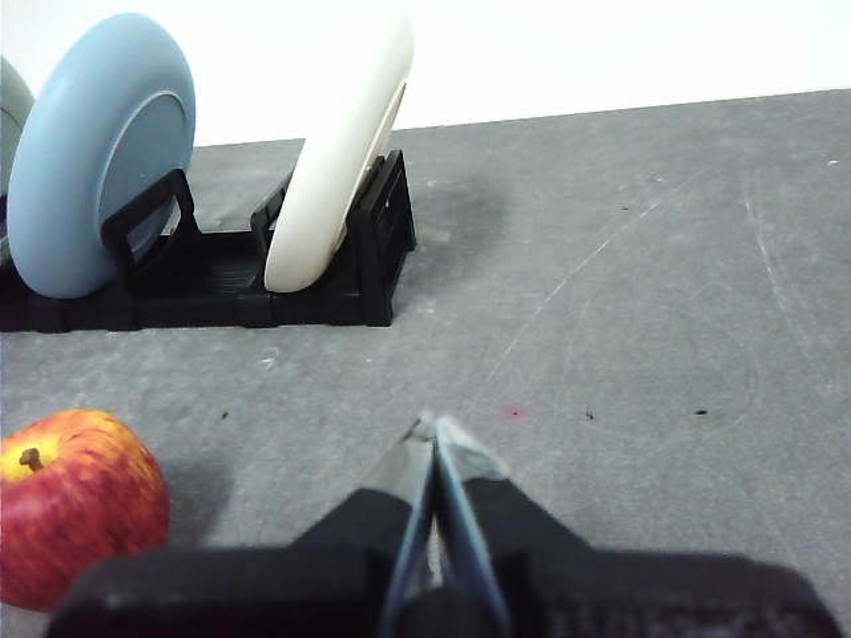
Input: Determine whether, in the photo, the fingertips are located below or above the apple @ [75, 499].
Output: The fingertips appear above the apple @ [75, 499] in the photo.
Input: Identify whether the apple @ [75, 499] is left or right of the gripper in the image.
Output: Left.
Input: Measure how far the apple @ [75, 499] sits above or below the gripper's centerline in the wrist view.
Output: The apple @ [75, 499] is 6.3 cm down.
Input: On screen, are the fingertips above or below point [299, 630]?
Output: The fingertips appear above point [299, 630] in the camera image.
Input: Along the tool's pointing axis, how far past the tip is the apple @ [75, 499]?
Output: I'd say 5.8 cm.
